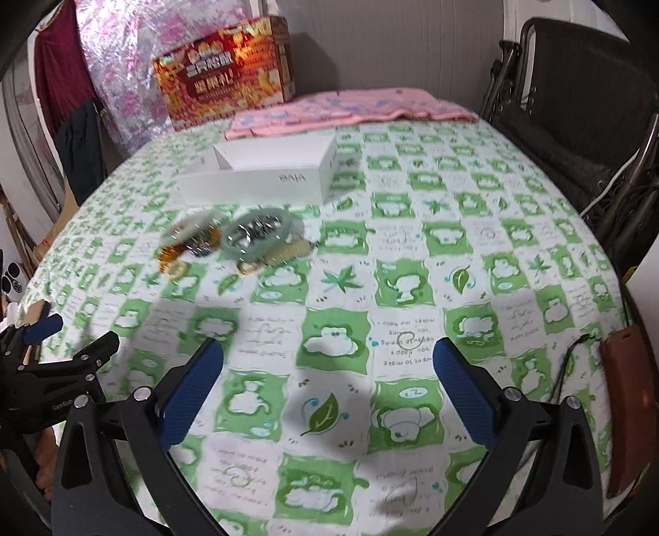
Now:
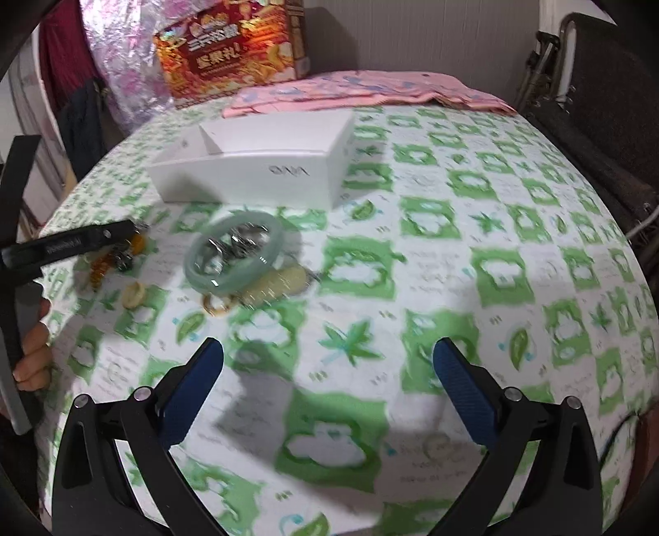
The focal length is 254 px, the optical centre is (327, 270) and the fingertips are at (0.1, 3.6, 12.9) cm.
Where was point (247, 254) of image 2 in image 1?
[267, 235]
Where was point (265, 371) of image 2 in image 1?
[286, 301]
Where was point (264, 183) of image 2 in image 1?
[273, 188]
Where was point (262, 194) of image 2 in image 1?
[272, 196]
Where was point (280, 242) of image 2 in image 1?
[289, 226]
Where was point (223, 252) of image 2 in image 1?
[249, 234]
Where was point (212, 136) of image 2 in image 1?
[224, 155]
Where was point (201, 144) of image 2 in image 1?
[215, 161]
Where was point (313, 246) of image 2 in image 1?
[312, 227]
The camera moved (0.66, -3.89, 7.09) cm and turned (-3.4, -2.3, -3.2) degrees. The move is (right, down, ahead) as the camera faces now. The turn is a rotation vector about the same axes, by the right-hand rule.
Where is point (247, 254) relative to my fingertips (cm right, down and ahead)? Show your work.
Same point in image 1: (267, 235)
Lens distortion: small
Without the rotation = (267, 235) rotated by (3.4, 2.3, 3.2) degrees = (280, 217)
Parallax in y = 217 - 254 = -37 px
Pixels from centre = 217 - 270 = -53 px
Depth = (focal length * move down - pixels from centre * move ahead) / parallax = (254 * (-3.89) - (-53) * 7.09) / (-37) = (-988.06 - (-375.77)) / (-37) = -612.29 / (-37) = 16.5 cm
Right of the camera ≈ -5.5 cm
Down from the camera ≈ -1.1 cm
Offset = (right, down, depth) - fingertips = (-5.5, -1.1, 16.5) - (0.1, 3.6, 12.9) = (-5.6, -4.7, 3.6) cm
Between the fingers? no
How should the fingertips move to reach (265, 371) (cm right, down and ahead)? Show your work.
Same point in image 1: (286, 301)
Lens distortion: too large to triangulate
Depth by eye ≈ 11.4 cm
Right of the camera ≈ -3.0 cm
Down from the camera ≈ 4.9 cm
Offset = (right, down, depth) - fingertips = (-3.0, 4.9, 11.4) - (0.1, 3.6, 12.9) = (-3.1, 1.3, -1.5) cm
Between the fingers? maybe
